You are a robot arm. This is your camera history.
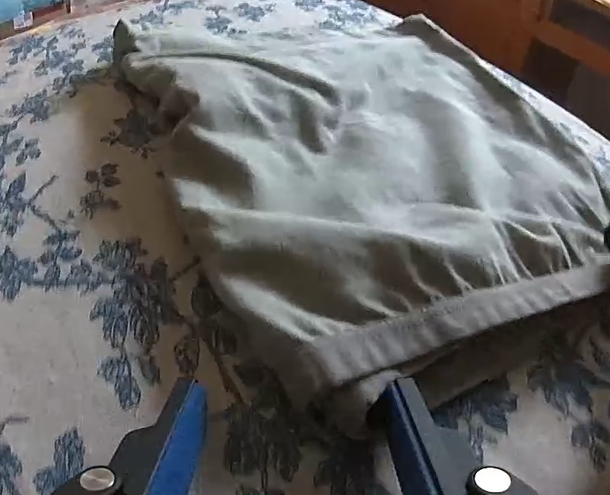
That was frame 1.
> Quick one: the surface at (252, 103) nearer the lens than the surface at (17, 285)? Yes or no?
No
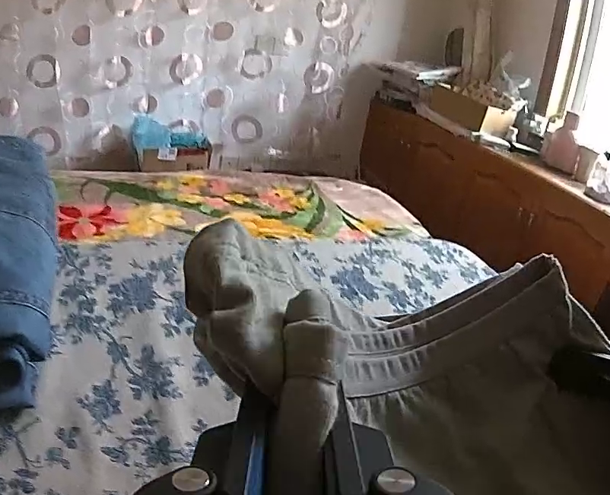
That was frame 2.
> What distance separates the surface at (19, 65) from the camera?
Approximately 153.8 cm
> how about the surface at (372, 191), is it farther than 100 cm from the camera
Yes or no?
Yes
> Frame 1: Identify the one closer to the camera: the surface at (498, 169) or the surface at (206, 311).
The surface at (206, 311)
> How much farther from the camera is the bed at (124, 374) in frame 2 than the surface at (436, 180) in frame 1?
11.3 cm
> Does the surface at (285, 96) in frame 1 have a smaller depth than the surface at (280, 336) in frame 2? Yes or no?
No
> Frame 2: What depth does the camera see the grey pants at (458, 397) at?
Approximately 15.1 cm
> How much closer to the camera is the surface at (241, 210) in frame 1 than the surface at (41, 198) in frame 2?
17.5 cm
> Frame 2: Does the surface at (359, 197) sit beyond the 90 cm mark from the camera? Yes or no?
Yes
